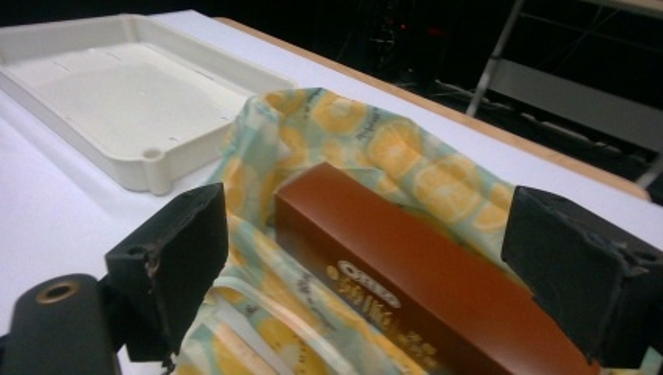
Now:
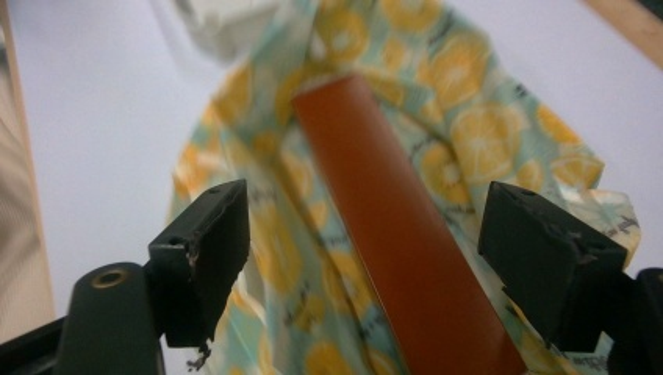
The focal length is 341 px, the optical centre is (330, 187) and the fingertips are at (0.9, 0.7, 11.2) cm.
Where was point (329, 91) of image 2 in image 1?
[311, 174]
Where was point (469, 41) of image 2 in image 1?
[395, 126]
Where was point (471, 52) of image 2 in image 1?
[400, 133]
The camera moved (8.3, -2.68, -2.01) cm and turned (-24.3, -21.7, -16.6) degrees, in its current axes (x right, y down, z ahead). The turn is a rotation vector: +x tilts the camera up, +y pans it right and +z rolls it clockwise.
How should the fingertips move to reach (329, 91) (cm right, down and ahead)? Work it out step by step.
In image 1: (311, 174)
Lens distortion: small
Corrected for the turn = (311, 174) rotated by (24.3, 21.7, 16.6) degrees = (480, 27)
Parallax in x = 480 - 329 = 151 px
Pixels from centre = 480 - 330 = 150 px
Depth = (focal length · move right - pixels from centre · move ahead) / parallax = (341 · 8.3 - 150 · (-2.01)) / 151 = (2830.3 - (-301.5)) / 151 = 3131.8 / 151 = 20.7 cm
Right of the camera = (x - centre x) · depth / focal length = (329 - 330) · 20.7 / 341 = -0.1 cm
Down from the camera = (y - centre y) · depth / focal length = (91 - 187) · 20.7 / 341 = -5.8 cm
Offset = (right, down, depth) - fingertips = (-0.1, -5.8, 20.7) - (0.9, 0.7, 11.2) = (-1.0, -6.5, 9.5) cm
If I closed now, would that point be between the fingertips? no
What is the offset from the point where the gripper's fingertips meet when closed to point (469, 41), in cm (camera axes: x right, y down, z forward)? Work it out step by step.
In image 1: (395, 126)
Lens distortion: small
Corrected for the turn = (395, 126) rotated by (24.3, 21.7, 16.6) degrees = (627, -22)
Parallax in x = 627 - 469 = 158 px
Pixels from centre = 627 - 330 = 297 px
Depth = (focal length · move right - pixels from centre · move ahead) / parallax = (341 · 8.3 - 297 · (-2.01)) / 158 = (2830.3 - (-596.97)) / 158 = 3427.27 / 158 = 21.7 cm
Right of the camera = (x - centre x) · depth / focal length = (469 - 330) · 21.7 / 341 = 8.8 cm
Down from the camera = (y - centre y) · depth / focal length = (41 - 187) · 21.7 / 341 = -9.3 cm
Offset = (right, down, depth) - fingertips = (8.8, -9.3, 21.7) - (0.9, 0.7, 11.2) = (7.9, -10.0, 10.5) cm
If I closed now, would that point be between the fingertips? no
